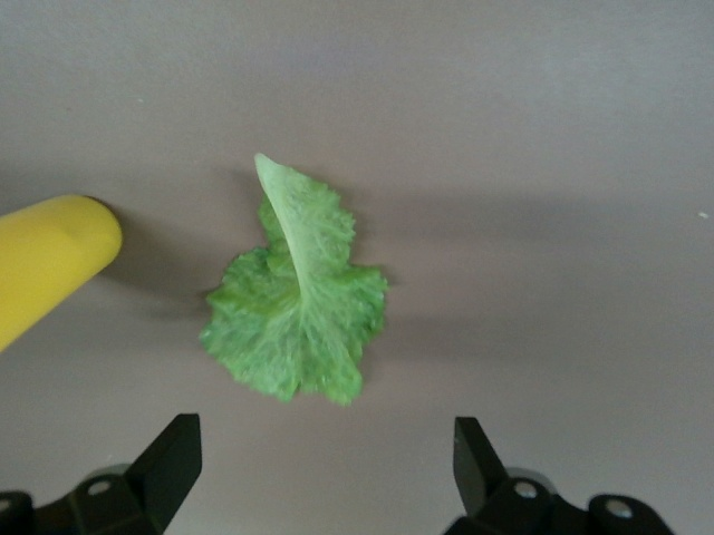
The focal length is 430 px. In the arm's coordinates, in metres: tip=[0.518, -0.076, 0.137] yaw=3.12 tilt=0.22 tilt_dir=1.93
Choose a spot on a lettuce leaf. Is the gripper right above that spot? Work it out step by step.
Lettuce leaf: pixel (298, 311)
Going straight down, the gripper lands at: (325, 309)
Error right in the picture ≈ -0.017 m
Error up in the picture ≈ 0.000 m
Picture right, in the arm's axes = (cos(yaw), sin(yaw)) = (cos(3.12), sin(3.12)) = (-1.000, 0.022)
Picture up, in the arm's axes = (-sin(yaw), cos(yaw)) = (-0.022, -1.000)
Move = error right × picture right + error up × picture up = -0.017 × (-1.000, 0.022) + 0.000 × (-0.022, -1.000) = (0.017, 0.000) m
Goal = tip + move = (0.518, -0.076) + (0.017, 0.000) = (0.535, -0.076) m
Distance to move = √(0.017² + 0.000²) = 0.017 m
Lined up (within 0.02 m)? 0.017 < 0.02, so yes
